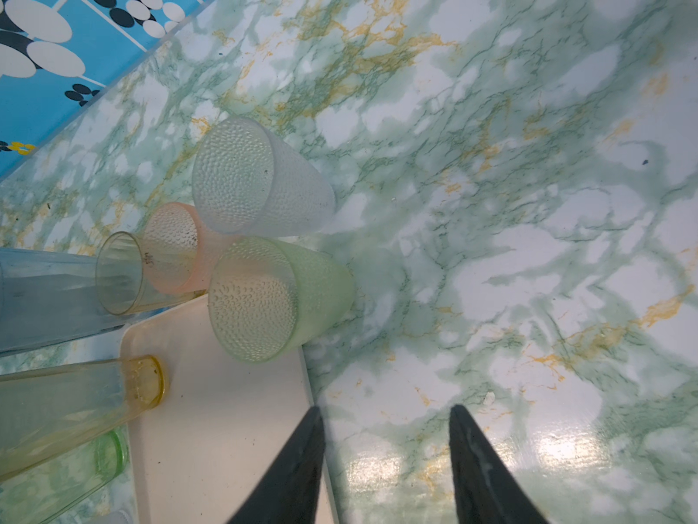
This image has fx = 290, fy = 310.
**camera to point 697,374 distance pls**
roughly 15.8 cm

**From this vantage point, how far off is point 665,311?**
roughly 16.7 cm

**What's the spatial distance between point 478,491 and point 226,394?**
roughly 32.8 cm

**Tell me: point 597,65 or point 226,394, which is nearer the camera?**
point 597,65

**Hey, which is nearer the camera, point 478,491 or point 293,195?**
point 478,491

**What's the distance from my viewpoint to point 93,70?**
roughly 49.6 cm

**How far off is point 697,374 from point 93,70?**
roughly 77.2 cm

